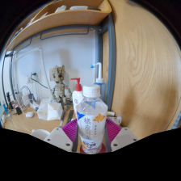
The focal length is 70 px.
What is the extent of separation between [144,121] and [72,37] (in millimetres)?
594

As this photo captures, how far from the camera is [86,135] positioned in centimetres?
10.3

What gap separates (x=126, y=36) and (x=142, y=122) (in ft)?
1.03

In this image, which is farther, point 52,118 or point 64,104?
point 64,104

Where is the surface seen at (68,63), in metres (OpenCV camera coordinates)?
(-0.147, -0.180, 0.437)

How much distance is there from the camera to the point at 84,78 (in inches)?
19.55

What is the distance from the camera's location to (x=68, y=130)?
0.09m

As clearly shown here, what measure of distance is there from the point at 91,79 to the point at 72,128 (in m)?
0.44

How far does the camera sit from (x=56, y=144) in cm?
5.3

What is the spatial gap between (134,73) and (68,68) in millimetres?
400

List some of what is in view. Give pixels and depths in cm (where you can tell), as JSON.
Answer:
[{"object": "wooden bench", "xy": [20, 127]}, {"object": "wooden shelf", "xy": [60, 23]}, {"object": "small brown figurine", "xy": [58, 82], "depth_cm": 32.6}, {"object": "red nozzle", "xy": [77, 86], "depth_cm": 27.1}]

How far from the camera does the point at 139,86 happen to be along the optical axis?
0.18 meters

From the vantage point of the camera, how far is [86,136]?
0.341 feet

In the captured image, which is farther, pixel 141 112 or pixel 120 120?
pixel 120 120

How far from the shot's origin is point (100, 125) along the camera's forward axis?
98 mm

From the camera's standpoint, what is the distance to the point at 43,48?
34.5 cm

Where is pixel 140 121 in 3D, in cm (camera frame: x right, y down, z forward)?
(16.3, 10.3, 16.8)
